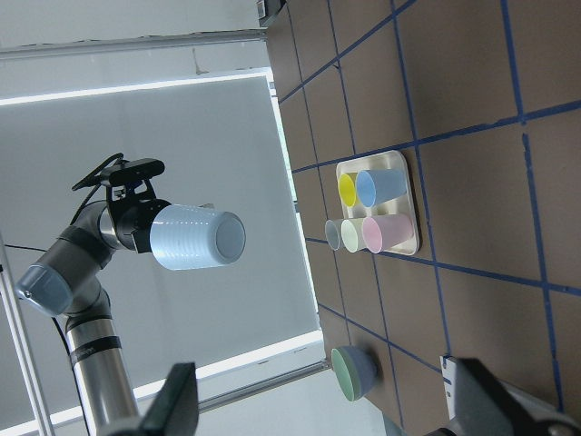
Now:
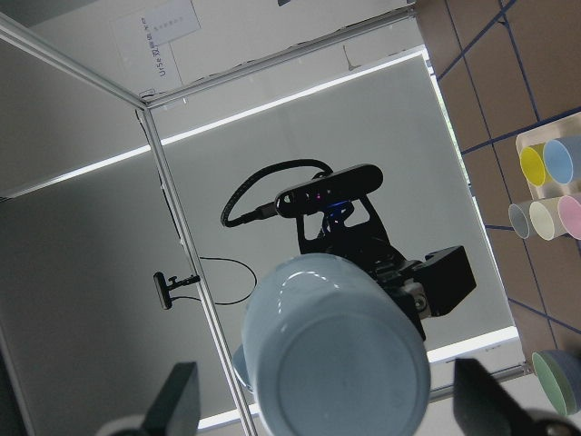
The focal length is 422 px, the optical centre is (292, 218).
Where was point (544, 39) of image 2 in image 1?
[365, 88]
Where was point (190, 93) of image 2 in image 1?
[17, 57]
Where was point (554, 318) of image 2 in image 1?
[351, 319]
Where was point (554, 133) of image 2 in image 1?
[365, 166]
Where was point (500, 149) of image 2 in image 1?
[324, 173]
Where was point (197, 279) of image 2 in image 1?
[1, 268]
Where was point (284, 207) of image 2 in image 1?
moved
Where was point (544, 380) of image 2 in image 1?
[338, 370]
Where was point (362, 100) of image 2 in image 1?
[207, 106]
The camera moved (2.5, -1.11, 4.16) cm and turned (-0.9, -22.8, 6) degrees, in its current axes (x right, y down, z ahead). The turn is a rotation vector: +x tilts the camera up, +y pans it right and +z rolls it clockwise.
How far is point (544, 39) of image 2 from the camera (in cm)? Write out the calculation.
Same point in image 1: (365, 88)
Lens distortion: small
With the camera's turn undone = (365, 88) rotated by (0.9, 22.8, -6) degrees = (544, 41)
Shift in y = 41 - 39 = 2 px, too small to triangulate
Depth by eye ≈ 74.8 cm
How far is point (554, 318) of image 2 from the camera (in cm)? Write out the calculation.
Same point in image 1: (351, 319)
Lens distortion: small
With the camera's turn undone = (351, 319) rotated by (0.9, 22.8, -6) degrees = (555, 310)
Shift in y = 310 - 318 = -8 px, too small to triangulate
Depth by eye ≈ 105.9 cm
